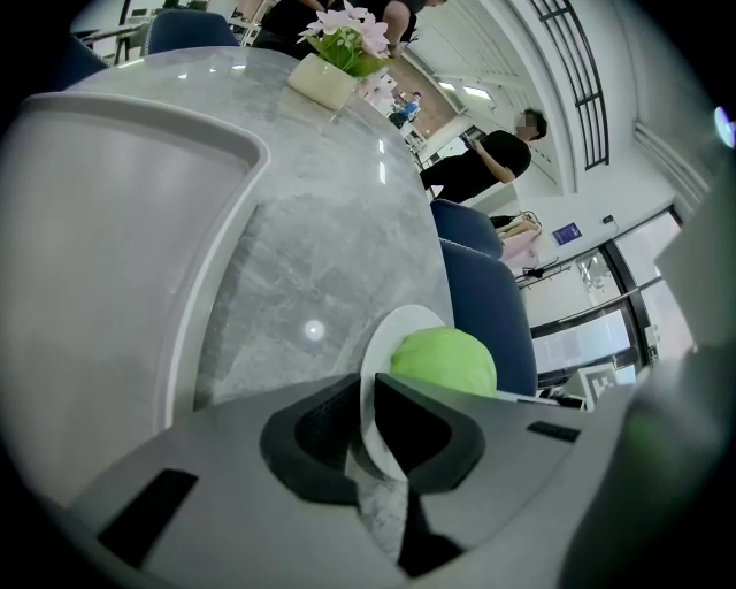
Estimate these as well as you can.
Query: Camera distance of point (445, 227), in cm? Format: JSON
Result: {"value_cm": 60.8}
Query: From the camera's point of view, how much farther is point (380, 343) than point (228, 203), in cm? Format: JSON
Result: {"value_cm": 6.6}
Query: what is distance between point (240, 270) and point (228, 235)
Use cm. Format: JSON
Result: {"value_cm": 2.8}
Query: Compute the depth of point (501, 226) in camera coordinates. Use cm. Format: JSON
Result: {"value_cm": 232.7}
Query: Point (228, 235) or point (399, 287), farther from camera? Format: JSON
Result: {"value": "point (399, 287)"}
